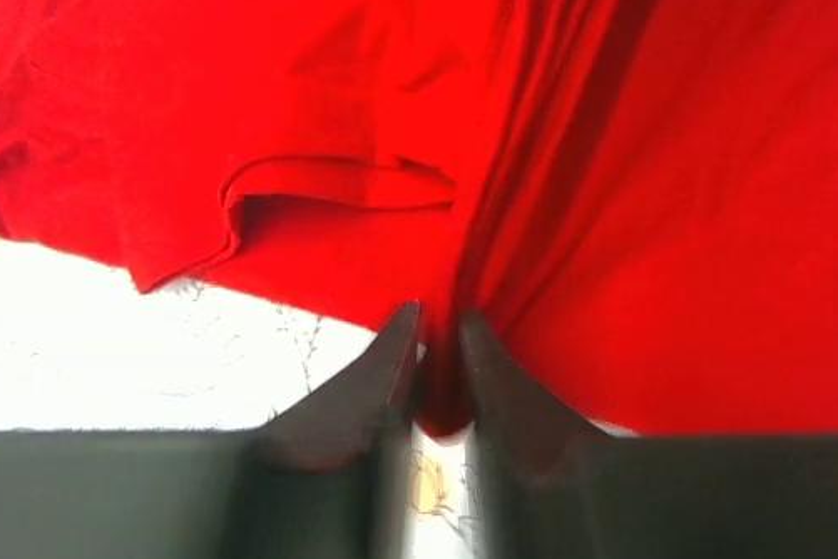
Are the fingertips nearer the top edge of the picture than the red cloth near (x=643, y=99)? no
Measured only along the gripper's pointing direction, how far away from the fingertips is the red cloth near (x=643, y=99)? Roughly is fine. 2 in
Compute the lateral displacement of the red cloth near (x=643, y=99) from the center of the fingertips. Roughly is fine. right: 2 in
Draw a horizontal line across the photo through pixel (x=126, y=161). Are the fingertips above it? no
